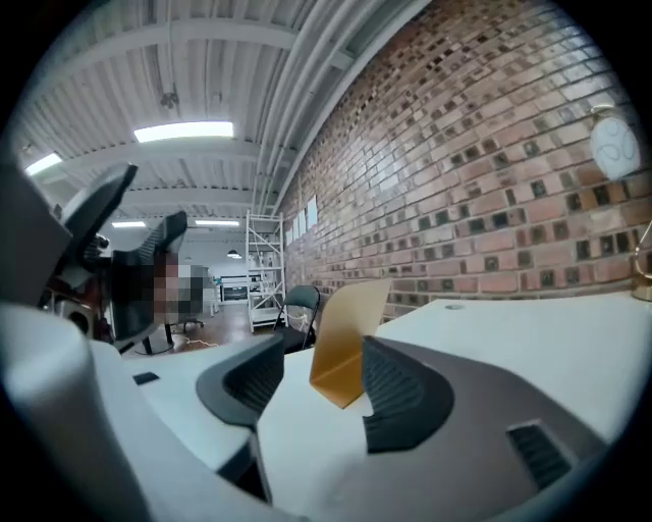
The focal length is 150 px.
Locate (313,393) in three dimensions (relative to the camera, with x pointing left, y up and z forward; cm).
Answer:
(1.4, -15.6, 14.3)

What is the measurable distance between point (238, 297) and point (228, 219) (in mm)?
2187

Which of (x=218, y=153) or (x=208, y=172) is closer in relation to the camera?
(x=218, y=153)

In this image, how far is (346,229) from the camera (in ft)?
3.24

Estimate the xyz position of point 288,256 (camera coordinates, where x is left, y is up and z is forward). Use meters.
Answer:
(0.548, 0.020, 2.290)

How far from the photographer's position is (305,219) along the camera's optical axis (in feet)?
5.43

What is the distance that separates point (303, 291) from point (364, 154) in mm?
1099

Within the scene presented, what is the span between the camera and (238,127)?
5.293 ft

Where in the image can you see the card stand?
[346,342]

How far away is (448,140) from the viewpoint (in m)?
0.39

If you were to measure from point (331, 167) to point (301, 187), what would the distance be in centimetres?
75.9

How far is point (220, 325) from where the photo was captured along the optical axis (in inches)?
92.38

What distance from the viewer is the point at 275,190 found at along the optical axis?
10.613 ft

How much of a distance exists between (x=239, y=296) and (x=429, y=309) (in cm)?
470.2

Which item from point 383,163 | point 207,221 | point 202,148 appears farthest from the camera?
point 207,221

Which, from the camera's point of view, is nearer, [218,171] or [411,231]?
[411,231]

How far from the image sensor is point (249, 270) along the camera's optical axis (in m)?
2.25

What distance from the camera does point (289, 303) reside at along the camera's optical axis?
1.30 m
